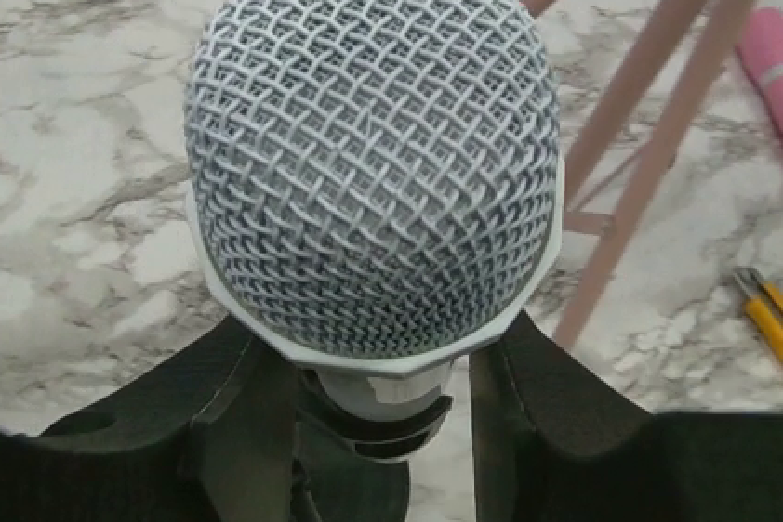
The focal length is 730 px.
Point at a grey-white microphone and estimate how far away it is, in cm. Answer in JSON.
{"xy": [369, 136], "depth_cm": 7.9}
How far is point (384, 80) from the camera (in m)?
0.08
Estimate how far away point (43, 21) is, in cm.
53.7
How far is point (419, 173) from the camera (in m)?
0.08
